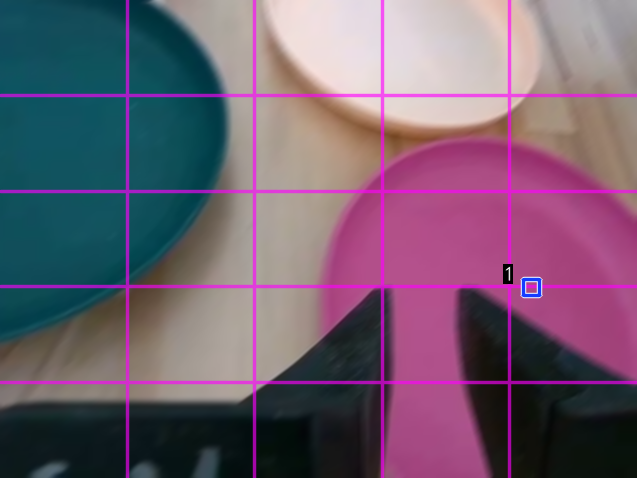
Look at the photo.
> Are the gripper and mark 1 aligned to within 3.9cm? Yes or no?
No.
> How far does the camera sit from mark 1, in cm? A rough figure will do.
25cm.
